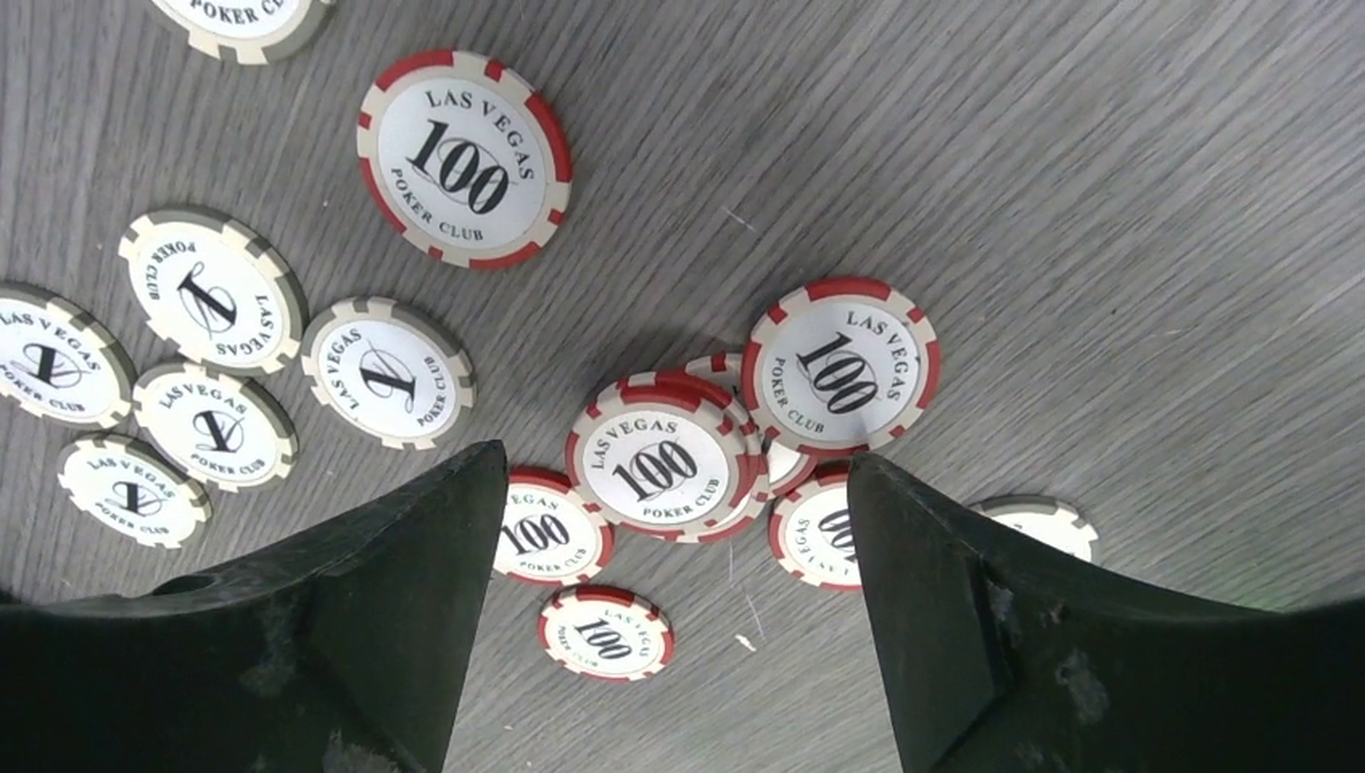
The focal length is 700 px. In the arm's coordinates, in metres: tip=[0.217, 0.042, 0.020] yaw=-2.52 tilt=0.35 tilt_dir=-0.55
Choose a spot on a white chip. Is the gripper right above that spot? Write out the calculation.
White chip: pixel (63, 361)
Where the gripper would land: (672, 465)
Offset right in the picture ≈ -0.148 m
Offset up in the picture ≈ 0.012 m
Picture right, in the arm's axes = (cos(yaw), sin(yaw)) = (cos(-2.52), sin(-2.52)) = (-0.813, -0.582)
Picture up, in the arm's axes = (-sin(yaw), cos(yaw)) = (0.582, -0.813)
Move = offset right × picture right + offset up × picture up = -0.148 × (-0.813, -0.582) + 0.012 × (0.582, -0.813) = (0.127, 0.076) m
Target = tip + move = (0.217, 0.042) + (0.127, 0.076) = (0.344, 0.118) m
Length of the move = √(0.127² + 0.076²) = 0.148 m
Lined up (within 0.02 m)? 0.148 ≥ 0.02, so no
